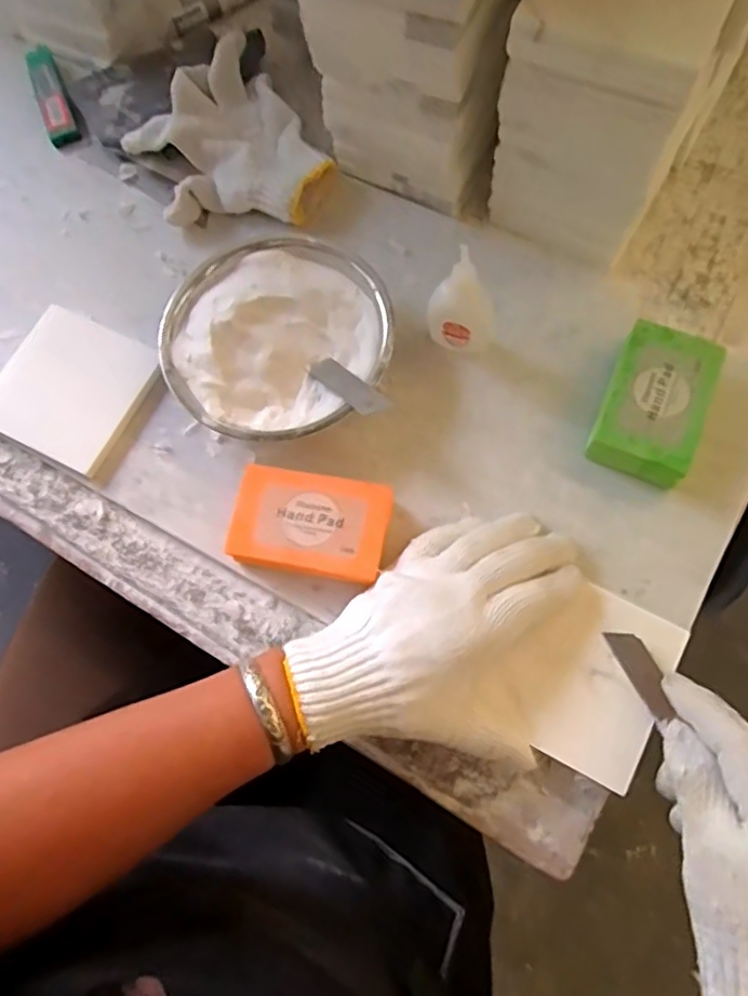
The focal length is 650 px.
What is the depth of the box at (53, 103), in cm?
54.9
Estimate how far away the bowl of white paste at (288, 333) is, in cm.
44.1
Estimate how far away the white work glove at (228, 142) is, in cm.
49.8
